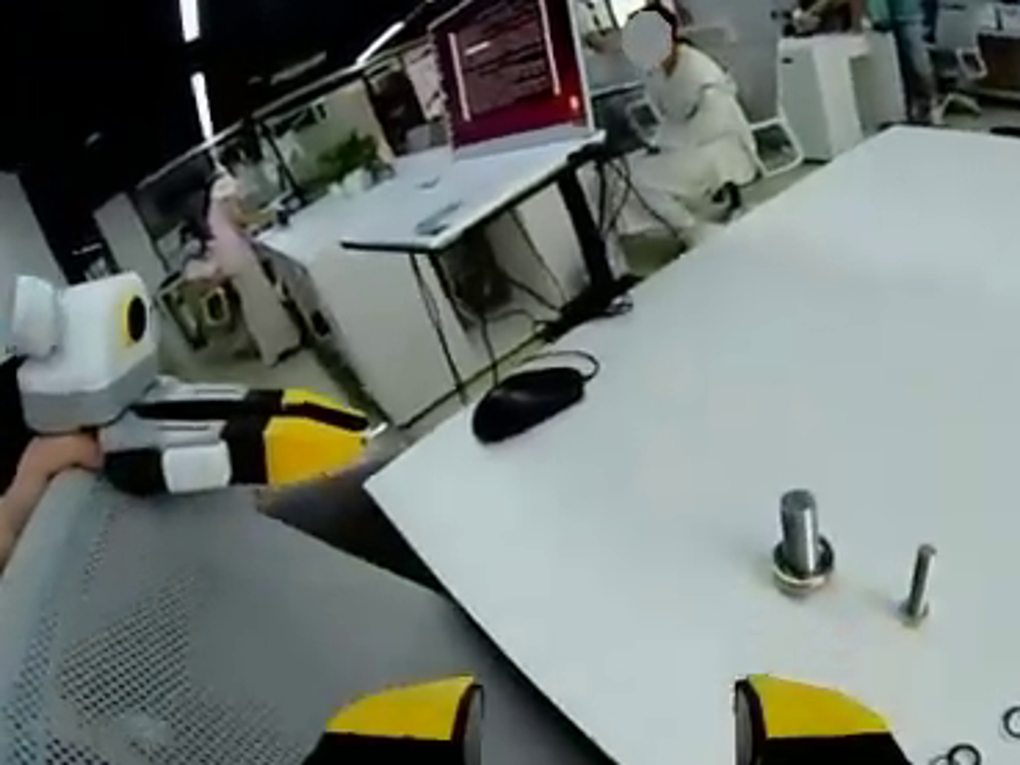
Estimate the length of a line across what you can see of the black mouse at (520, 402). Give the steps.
Actual size ~ 11.4 cm
Opposite edges: (474, 426), (582, 371)
Size in pixels = sqrt((582 - 474)**2 + (426 - 371)**2) = 121 px
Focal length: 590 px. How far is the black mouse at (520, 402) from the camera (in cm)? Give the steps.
Depth = focal length * actual size / size in pixels = 590 * 11.4 / 121 = 55.6 cm
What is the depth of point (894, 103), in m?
3.229
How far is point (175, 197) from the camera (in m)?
3.869
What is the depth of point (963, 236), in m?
0.566
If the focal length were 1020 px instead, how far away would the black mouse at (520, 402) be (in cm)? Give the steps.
Depth = focal length * actual size / size in pixels = 1020 * 11.4 / 121 = 96.1 cm
